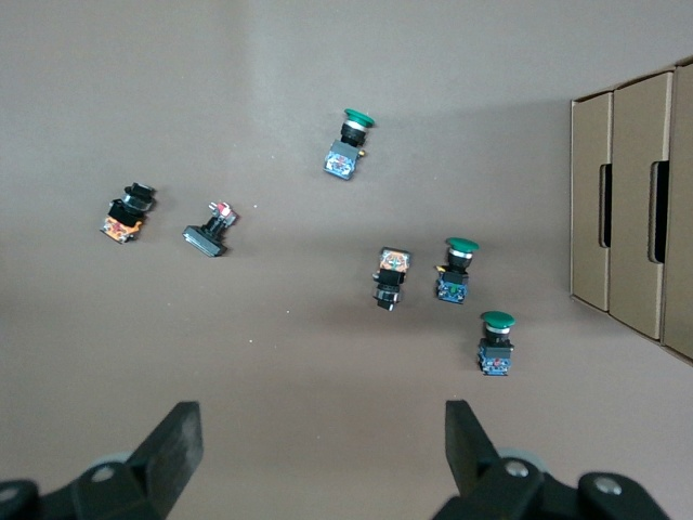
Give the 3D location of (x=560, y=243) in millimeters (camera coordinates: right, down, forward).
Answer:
(269, -24, 532)

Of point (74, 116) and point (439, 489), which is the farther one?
point (439, 489)

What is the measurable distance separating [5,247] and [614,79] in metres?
0.809

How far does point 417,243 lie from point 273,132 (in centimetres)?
22.8

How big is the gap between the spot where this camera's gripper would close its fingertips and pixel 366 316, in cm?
39.8

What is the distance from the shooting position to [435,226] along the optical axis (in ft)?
1.753

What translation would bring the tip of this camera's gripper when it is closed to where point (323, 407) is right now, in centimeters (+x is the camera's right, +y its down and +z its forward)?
(-2.6, 14.6, 42.4)

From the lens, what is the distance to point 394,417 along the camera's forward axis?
1.924ft

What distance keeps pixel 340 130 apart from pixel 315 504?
1.750 ft

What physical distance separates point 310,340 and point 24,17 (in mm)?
533

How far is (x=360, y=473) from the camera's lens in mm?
605

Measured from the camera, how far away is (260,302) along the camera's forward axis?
0.563m

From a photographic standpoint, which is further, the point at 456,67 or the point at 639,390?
the point at 639,390

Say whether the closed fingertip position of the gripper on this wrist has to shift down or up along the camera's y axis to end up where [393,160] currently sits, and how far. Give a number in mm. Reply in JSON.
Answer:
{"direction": "up", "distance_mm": 185}

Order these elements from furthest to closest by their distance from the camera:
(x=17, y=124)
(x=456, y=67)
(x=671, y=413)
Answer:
(x=671, y=413)
(x=17, y=124)
(x=456, y=67)

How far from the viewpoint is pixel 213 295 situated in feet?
1.850

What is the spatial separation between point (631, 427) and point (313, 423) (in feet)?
1.452

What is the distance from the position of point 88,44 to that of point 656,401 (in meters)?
0.872

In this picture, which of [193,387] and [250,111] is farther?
[193,387]

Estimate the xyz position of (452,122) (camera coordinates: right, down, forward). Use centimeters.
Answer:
(12.5, -16.9, 51.0)

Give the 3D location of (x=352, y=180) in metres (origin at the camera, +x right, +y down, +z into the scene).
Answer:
(0.004, -0.102, 0.528)

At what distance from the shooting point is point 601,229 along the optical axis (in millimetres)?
455

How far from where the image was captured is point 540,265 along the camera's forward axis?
53.8 centimetres

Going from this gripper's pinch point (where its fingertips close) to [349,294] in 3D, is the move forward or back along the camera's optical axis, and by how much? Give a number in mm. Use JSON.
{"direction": "forward", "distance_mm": 392}

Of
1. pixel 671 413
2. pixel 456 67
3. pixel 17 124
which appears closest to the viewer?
pixel 456 67

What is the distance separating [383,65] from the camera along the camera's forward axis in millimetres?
501

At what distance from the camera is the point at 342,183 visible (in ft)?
1.736
